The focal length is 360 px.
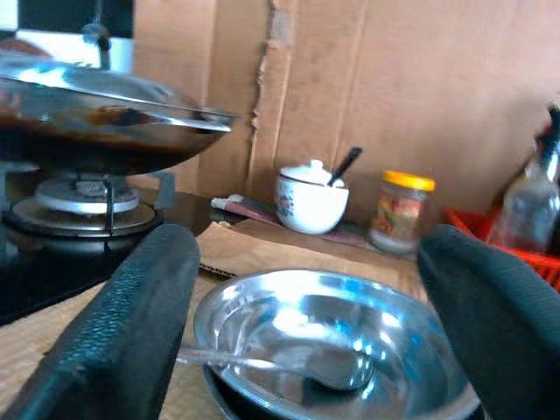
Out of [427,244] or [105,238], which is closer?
[427,244]

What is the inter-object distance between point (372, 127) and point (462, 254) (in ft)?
1.76

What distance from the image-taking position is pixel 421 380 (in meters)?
0.20

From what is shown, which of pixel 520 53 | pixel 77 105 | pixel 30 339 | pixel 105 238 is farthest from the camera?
pixel 520 53

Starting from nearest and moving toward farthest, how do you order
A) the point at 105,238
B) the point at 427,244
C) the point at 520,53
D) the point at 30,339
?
the point at 427,244
the point at 30,339
the point at 105,238
the point at 520,53

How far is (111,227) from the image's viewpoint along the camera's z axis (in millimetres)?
412

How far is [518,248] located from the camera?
1.269 ft

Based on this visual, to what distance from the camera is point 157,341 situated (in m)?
0.07

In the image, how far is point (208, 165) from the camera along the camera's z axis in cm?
70.7

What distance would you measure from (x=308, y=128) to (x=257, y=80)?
0.429 ft

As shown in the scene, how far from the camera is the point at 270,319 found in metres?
0.25

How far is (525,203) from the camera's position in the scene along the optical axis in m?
0.38

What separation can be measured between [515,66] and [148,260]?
607mm

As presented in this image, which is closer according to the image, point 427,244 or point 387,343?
point 427,244

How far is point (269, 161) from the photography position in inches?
25.89

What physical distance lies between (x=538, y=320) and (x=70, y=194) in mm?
473

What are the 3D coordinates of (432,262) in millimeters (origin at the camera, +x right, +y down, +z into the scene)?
(39, 15, 92)

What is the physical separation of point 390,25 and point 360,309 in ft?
1.56

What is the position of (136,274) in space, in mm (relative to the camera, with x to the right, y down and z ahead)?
(-27, 13, 67)

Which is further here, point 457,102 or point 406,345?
point 457,102

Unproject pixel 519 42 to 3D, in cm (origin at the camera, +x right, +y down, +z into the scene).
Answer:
(33.8, -23.2, 50.4)

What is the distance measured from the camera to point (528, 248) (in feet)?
1.25

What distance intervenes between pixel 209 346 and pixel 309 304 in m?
0.11
